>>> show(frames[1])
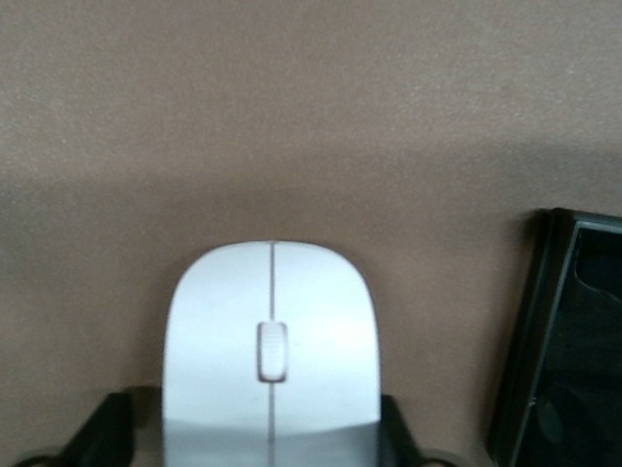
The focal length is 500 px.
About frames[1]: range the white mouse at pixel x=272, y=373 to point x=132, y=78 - 8.5 centimeters
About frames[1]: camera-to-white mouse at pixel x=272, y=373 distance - 11.9 centimeters
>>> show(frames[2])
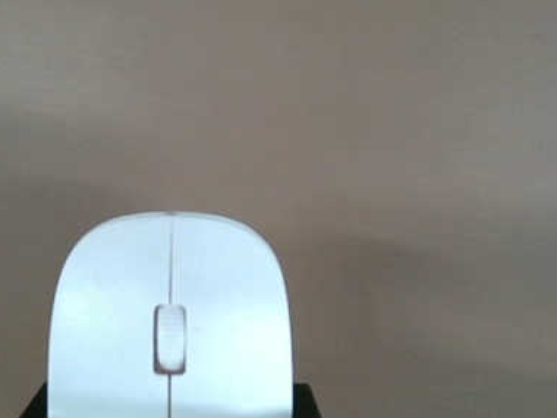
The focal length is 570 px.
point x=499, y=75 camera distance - 22.9 centimeters
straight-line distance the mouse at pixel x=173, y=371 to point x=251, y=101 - 13.3 centimeters
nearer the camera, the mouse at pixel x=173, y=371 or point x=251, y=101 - The mouse at pixel x=173, y=371
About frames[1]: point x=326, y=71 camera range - 13.3 centimeters
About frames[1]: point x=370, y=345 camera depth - 12.3 centimeters
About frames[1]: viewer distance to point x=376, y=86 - 13.5 centimeters
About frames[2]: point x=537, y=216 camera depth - 23.4 centimeters
